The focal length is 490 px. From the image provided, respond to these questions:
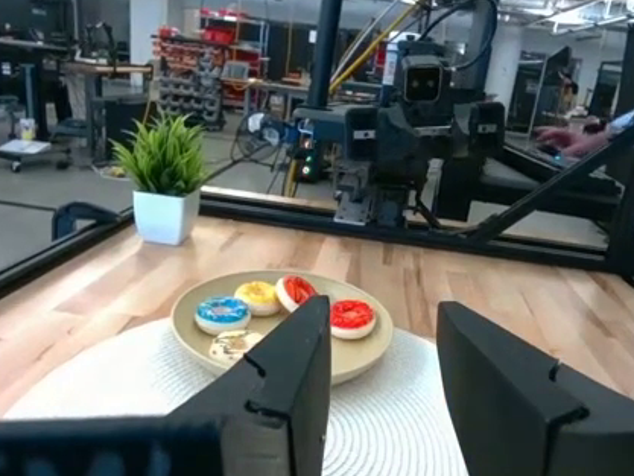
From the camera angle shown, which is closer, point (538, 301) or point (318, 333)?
point (318, 333)

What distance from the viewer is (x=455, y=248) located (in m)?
0.608

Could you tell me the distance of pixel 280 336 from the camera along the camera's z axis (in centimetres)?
8.5

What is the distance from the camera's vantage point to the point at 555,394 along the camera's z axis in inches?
2.54

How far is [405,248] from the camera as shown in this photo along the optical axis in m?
0.608

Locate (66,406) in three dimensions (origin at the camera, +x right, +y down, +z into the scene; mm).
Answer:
(-152, 102, 306)

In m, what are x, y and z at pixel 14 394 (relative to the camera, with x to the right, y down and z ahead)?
(-0.188, 0.098, 0.317)

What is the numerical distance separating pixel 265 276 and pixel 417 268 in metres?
0.189

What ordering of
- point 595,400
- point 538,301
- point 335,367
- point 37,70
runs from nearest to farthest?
point 595,400 < point 335,367 < point 538,301 < point 37,70

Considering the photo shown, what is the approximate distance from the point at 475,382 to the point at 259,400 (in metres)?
0.039

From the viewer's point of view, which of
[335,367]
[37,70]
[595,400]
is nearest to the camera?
[595,400]

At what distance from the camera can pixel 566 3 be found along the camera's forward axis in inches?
127.67

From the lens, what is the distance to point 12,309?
403 mm

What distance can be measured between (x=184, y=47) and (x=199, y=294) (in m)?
3.627

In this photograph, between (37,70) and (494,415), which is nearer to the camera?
(494,415)

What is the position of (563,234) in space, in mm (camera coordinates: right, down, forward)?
(345, -4, 669)

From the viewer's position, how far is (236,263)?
520mm

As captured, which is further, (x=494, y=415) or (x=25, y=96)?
(x=25, y=96)

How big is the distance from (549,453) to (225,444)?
4.4 centimetres

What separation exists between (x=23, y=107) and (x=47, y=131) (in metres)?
0.208

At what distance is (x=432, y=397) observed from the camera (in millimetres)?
336

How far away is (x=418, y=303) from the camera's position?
1.523 feet
